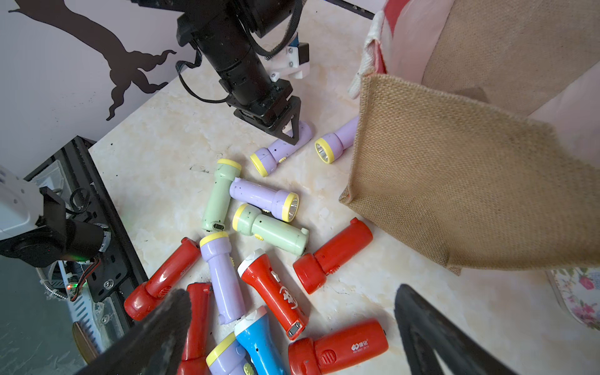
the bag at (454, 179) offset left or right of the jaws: right 0.14 m
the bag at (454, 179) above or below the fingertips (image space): above
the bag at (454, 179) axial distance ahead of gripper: 0.11 m
